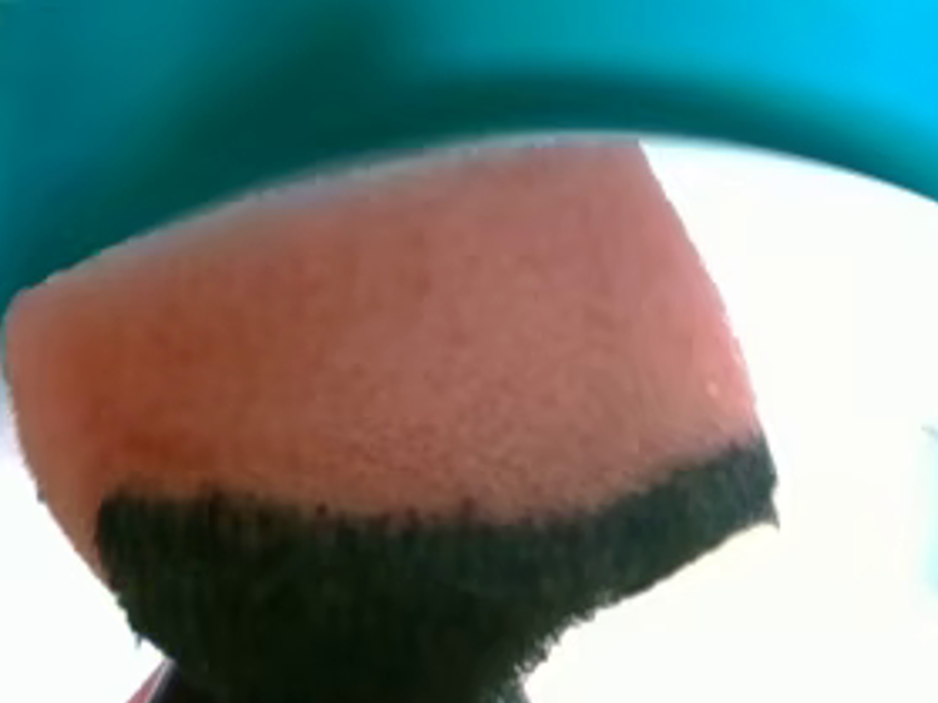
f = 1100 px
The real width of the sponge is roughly 4.8 centimetres.
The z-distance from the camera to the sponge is 7.4 centimetres.
